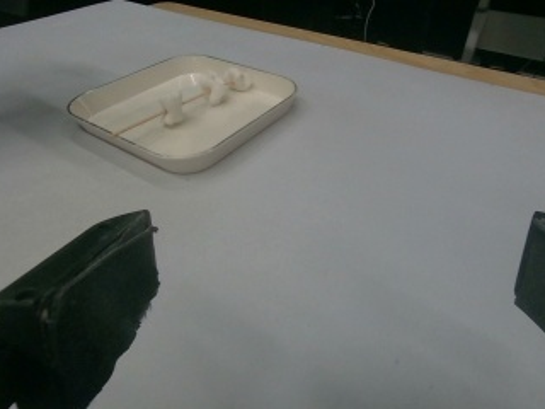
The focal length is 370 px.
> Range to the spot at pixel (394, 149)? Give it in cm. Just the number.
28
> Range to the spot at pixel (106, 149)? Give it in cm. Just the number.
29
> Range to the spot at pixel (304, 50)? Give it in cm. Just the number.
44
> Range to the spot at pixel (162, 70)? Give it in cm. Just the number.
37
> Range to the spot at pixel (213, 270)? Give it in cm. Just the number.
20
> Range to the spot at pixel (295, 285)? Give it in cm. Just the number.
19
